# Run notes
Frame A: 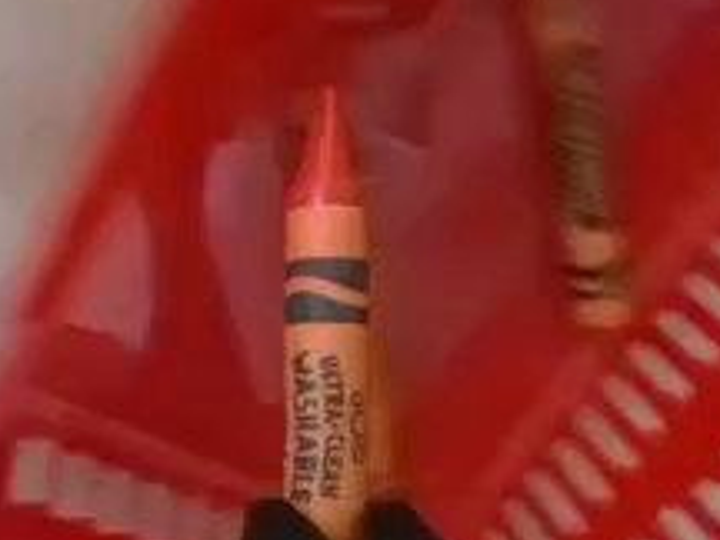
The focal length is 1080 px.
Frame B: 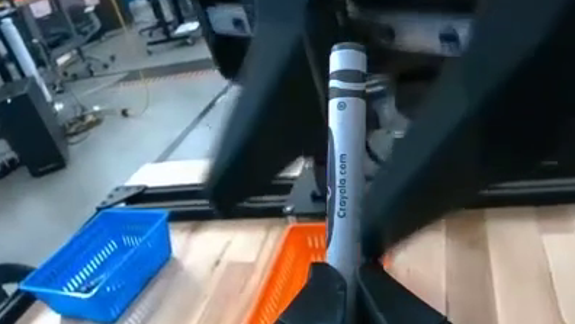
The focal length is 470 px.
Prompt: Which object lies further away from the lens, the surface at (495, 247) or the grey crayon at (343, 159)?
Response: I'd go with the surface at (495, 247).

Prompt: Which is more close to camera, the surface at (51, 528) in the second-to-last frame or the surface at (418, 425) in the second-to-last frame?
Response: The surface at (51, 528) in the second-to-last frame sits closer.

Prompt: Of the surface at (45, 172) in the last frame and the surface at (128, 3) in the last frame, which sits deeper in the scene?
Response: The surface at (128, 3) in the last frame sits farther back.

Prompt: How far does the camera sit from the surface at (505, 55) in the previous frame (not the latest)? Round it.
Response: Looks like 0.16 meters.

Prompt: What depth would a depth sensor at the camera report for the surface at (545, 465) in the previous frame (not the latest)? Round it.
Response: About 0.19 meters.

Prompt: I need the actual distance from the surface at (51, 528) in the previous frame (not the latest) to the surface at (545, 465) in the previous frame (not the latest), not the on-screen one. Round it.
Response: Around 0.08 meters.

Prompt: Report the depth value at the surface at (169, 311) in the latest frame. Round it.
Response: The surface at (169, 311) in the latest frame sits about 0.51 meters away.

